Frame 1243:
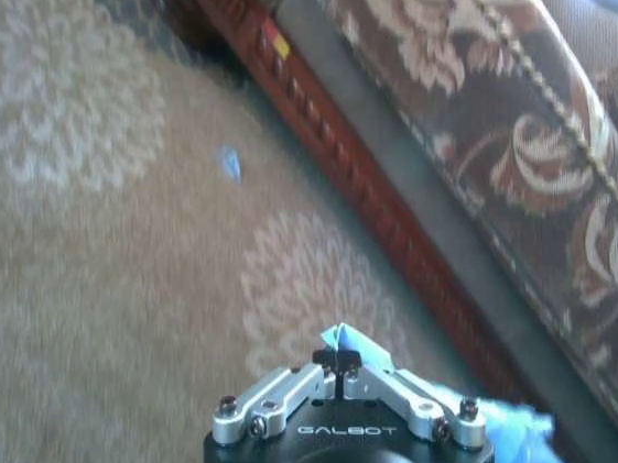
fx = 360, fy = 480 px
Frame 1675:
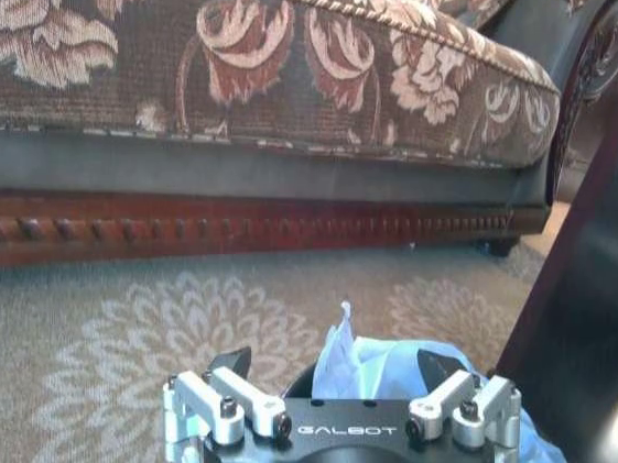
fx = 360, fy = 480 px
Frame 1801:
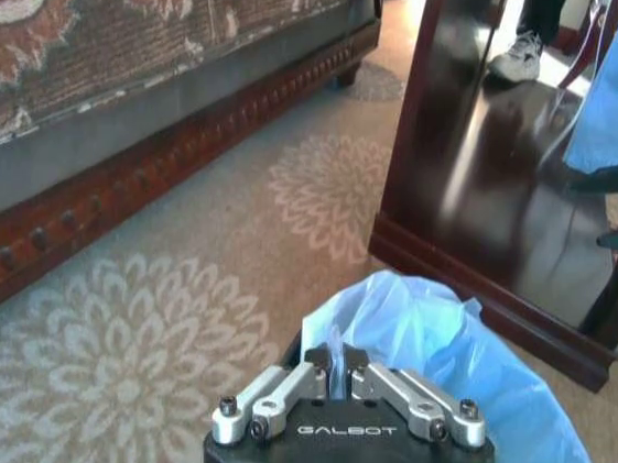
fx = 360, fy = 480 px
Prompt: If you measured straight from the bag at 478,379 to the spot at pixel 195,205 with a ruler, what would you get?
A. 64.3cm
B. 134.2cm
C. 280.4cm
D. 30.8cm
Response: A.

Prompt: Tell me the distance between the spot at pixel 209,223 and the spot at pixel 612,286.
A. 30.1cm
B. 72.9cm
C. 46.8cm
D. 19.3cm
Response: B.

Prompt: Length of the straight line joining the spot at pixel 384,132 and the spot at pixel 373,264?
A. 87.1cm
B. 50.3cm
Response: B.

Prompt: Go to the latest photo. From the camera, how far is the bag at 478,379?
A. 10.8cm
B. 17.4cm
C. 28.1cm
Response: C.

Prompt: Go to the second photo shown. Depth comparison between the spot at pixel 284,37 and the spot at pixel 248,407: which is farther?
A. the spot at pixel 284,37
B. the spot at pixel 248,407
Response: A.

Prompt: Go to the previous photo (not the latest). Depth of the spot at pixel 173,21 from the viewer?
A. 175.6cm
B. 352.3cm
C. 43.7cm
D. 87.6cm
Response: C.

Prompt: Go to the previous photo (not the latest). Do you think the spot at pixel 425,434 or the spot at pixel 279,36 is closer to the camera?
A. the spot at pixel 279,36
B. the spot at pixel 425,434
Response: B.

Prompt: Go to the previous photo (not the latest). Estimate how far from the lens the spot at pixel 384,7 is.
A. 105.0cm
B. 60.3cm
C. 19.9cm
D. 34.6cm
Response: B.

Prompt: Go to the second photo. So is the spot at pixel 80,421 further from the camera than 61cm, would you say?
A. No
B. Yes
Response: A.

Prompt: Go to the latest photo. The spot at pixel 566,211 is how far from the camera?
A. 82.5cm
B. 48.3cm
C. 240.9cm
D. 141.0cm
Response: A.

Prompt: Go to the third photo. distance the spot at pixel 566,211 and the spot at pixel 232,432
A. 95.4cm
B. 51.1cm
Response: A.

